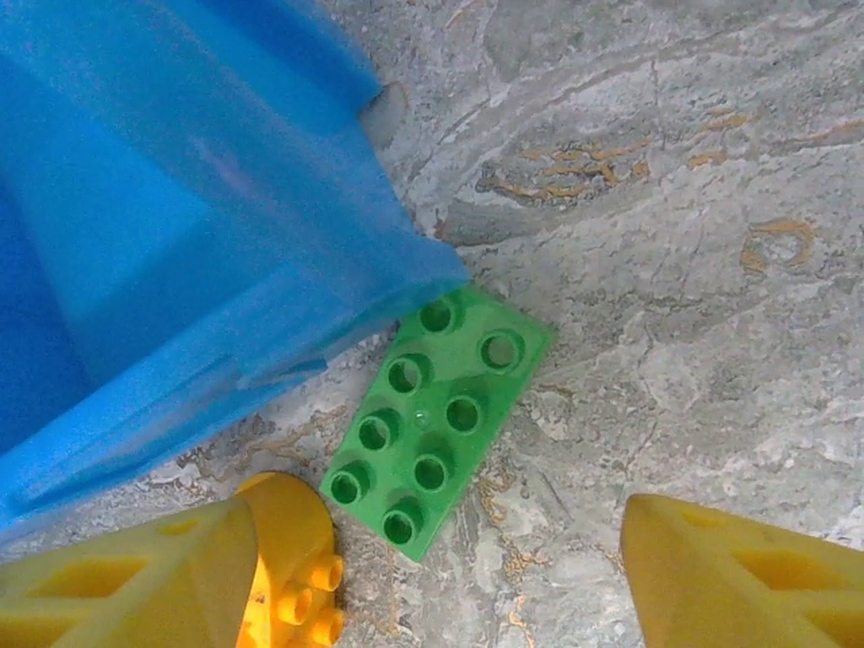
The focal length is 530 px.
Q1. How far should the jaws open to grab the green brick? Round it. Tell me briefly.
A1. Around 3 cm across.

Q2. Of the two, the blue bin and the green brick, which is closest to the camera? Tell me briefly.
A2. I'd say the green brick.

